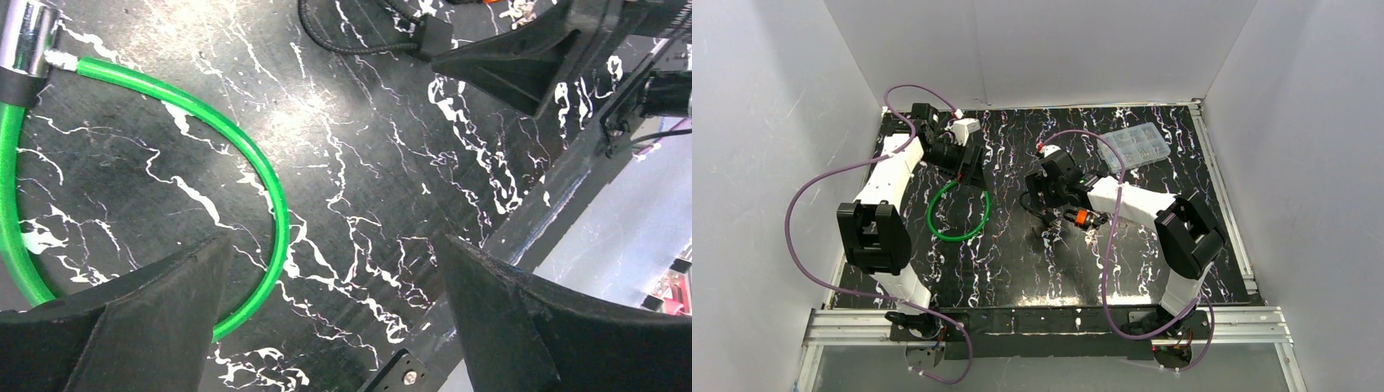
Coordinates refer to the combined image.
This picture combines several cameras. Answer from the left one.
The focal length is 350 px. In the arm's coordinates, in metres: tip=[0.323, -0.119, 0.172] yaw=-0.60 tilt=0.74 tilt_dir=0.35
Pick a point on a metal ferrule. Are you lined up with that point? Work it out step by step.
Metal ferrule: at (29, 41)
Going straight down, the gripper lands at: (244, 171)
Error right in the picture ≈ -0.114 m
Error up in the picture ≈ 0.087 m
Picture right, in the arm's axes = (cos(yaw), sin(yaw)) = (cos(-0.60), sin(-0.60)) = (0.825, -0.565)
Picture up, in the arm's axes = (-sin(yaw), cos(yaw)) = (0.565, 0.825)
Move = error right × picture right + error up × picture up = -0.114 × (0.825, -0.565) + 0.087 × (0.565, 0.825) = (-0.045, 0.136) m
New position = tip + move = (0.323, -0.119) + (-0.045, 0.136) = (0.278, 0.017) m
Distance to move = √((-0.045)² + 0.136²) = 0.143 m
Lined up (within 0.02 m)? 0.143 ≥ 0.02, so no
